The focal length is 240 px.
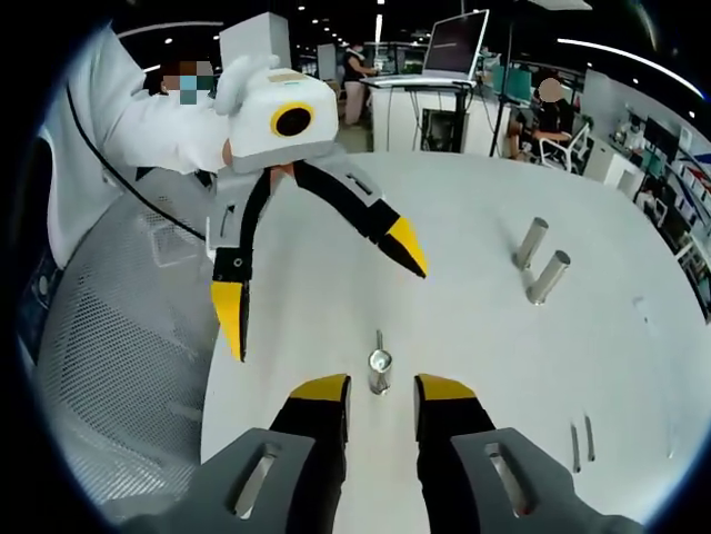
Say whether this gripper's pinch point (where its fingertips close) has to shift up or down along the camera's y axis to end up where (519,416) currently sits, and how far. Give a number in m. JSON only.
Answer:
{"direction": "down", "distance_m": 0.057}

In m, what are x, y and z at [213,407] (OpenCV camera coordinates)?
(-0.138, 0.119, 0.149)

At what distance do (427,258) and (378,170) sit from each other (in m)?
0.232

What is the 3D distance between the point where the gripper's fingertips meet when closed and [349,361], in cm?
6.3

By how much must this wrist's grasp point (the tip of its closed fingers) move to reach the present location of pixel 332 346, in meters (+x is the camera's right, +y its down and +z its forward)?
(-0.035, 0.001, 0.068)

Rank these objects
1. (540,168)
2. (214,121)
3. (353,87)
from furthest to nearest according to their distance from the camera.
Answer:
(353,87) > (540,168) > (214,121)

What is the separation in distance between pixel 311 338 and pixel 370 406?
0.078 metres

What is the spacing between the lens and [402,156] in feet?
1.488

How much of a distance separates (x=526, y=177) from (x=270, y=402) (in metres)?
0.591

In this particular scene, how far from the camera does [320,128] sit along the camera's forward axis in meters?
0.131

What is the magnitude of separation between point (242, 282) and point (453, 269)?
0.204m

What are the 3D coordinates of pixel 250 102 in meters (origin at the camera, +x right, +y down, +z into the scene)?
(-0.066, -0.093, 0.092)

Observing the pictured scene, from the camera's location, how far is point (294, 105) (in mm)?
103

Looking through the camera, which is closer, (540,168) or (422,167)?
(422,167)

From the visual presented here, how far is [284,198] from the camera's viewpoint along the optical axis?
14.00 inches

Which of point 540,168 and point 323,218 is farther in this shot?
point 540,168

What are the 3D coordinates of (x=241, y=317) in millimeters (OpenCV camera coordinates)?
(-73, 26, 119)

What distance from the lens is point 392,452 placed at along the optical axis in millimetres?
133

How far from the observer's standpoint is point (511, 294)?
8.61 inches

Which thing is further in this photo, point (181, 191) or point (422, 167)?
point (422, 167)

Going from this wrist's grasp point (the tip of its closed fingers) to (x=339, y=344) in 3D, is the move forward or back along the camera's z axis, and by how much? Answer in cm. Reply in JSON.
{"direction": "forward", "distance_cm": 6.8}

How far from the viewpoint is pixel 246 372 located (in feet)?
0.574

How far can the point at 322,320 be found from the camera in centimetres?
21.0

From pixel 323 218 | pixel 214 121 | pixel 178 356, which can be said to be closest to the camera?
pixel 214 121

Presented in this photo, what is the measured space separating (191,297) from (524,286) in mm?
379

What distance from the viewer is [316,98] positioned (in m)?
0.106

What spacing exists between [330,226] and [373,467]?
269 mm
